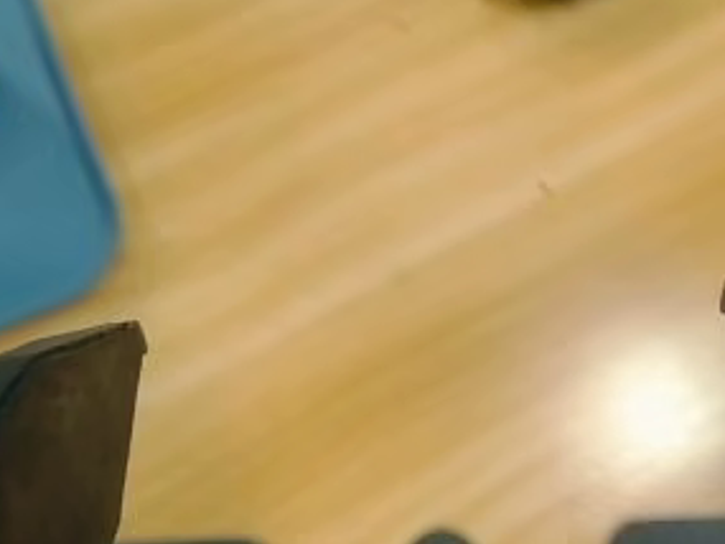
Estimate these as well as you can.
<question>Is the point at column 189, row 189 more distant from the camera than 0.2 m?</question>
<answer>Yep.</answer>
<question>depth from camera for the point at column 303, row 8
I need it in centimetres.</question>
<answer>34.8 cm.</answer>
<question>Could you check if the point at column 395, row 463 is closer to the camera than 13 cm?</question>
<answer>Nope.</answer>
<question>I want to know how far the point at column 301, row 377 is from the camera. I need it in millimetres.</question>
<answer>298 mm.</answer>
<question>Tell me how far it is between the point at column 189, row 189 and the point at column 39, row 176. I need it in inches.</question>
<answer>2.3 in.</answer>
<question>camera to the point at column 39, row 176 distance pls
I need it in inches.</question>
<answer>12.7 in.</answer>
